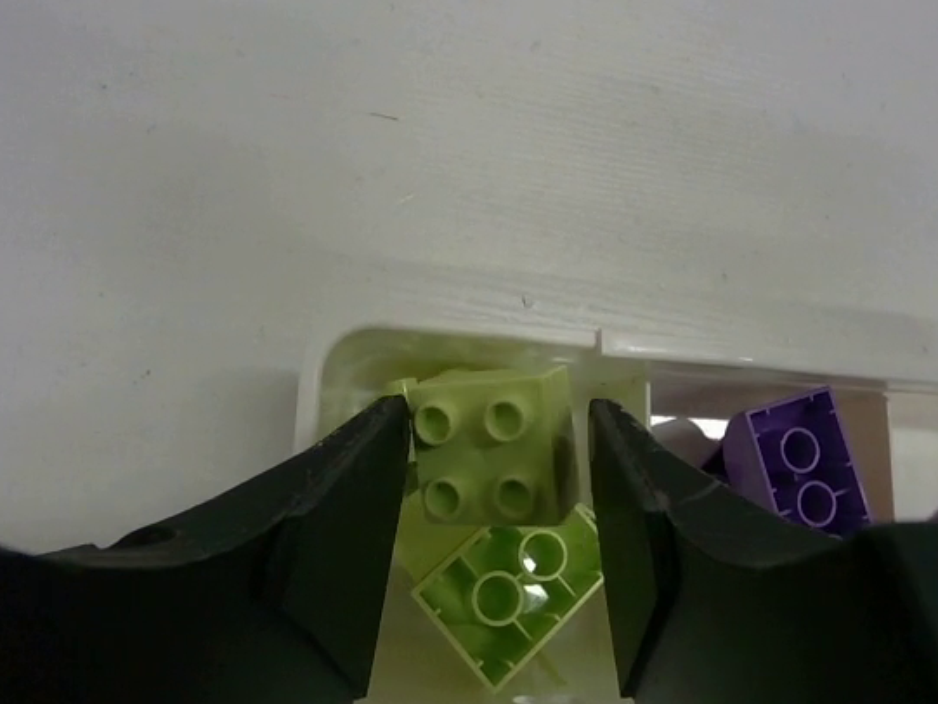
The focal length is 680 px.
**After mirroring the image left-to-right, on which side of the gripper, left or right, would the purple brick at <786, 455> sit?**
left

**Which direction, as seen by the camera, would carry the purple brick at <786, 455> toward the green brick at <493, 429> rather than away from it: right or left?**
left

